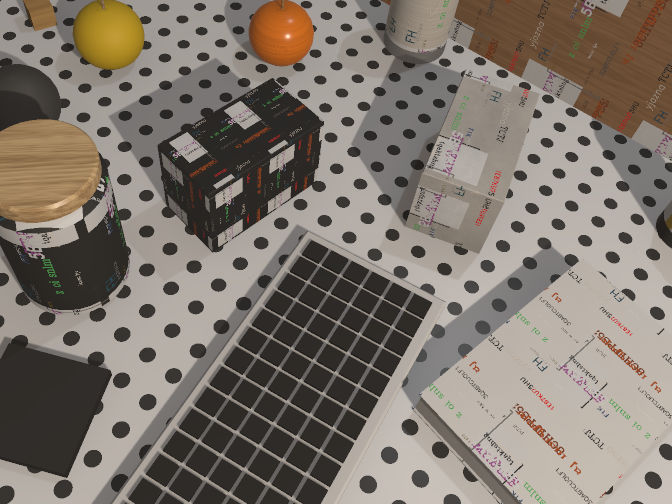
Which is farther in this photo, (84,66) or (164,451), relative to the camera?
(84,66)

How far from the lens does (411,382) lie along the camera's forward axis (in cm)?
56.5

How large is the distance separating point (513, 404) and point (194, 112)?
39.0cm

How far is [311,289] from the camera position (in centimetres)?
58.1

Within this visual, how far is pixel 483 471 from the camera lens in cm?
51.9

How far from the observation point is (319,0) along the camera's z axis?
79.8cm

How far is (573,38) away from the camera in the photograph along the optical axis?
108.0 centimetres

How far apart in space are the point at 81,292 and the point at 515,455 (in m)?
0.33

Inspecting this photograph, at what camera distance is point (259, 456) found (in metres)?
0.50

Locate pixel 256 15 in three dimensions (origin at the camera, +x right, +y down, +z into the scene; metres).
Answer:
(-0.076, -0.226, 0.701)

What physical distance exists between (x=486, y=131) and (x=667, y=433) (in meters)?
0.27

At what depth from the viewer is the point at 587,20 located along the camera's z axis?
1.05 m

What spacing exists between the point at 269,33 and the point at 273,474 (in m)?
0.41

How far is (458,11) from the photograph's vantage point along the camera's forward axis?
1172mm

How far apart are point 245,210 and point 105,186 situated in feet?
0.45

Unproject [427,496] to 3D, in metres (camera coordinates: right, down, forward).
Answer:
(0.064, 0.172, 0.519)

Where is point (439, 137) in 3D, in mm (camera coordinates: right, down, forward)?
(84, -94, 604)

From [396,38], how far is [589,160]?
22.4cm

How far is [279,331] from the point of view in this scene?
55.8cm
